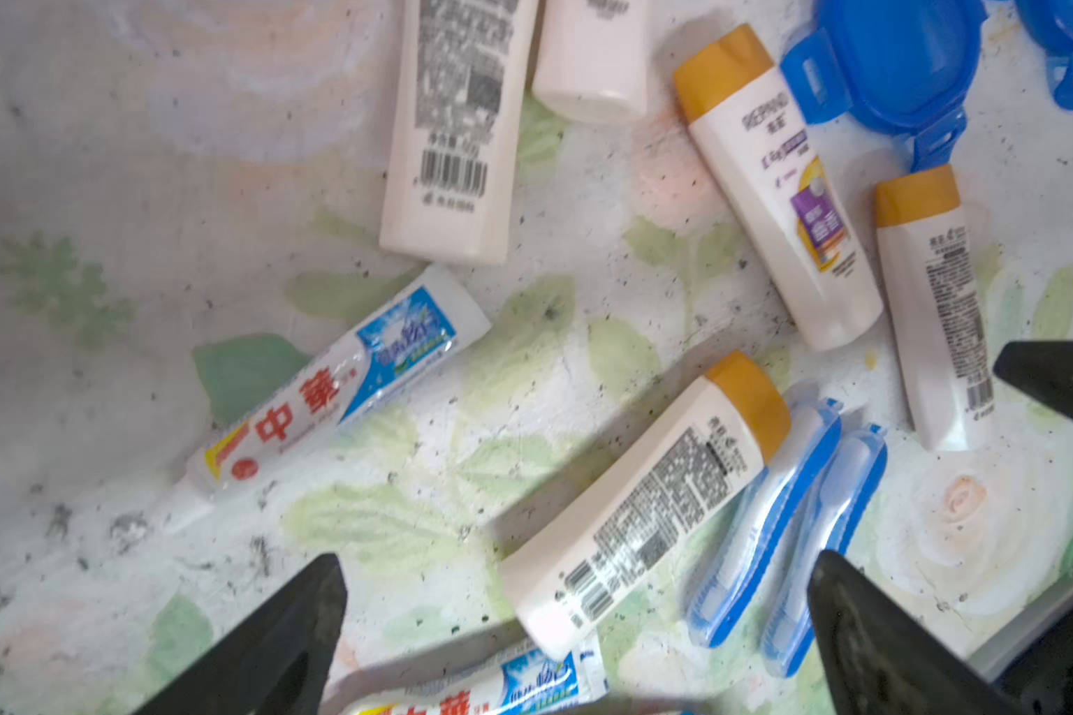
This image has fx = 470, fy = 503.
width across the small white bottle at (x=702, y=452)	36 mm
physical length of the small white bottle at (x=702, y=452)	120 mm
